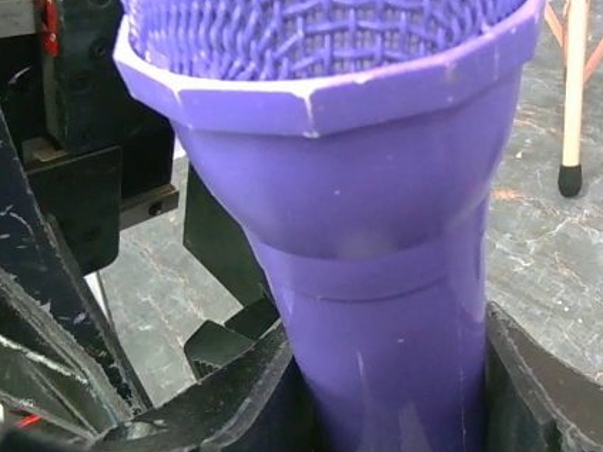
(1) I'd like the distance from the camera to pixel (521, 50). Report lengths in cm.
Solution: About 6.6 centimeters.
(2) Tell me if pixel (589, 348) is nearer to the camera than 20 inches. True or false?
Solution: true
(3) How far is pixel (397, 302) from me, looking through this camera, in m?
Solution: Close to 0.083 meters.
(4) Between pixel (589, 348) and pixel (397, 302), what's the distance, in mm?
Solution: About 357 millimeters, straight-line.
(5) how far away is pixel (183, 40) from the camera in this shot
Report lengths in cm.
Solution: Somewhere near 6.6 centimeters.
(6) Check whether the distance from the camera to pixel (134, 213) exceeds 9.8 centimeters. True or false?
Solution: true
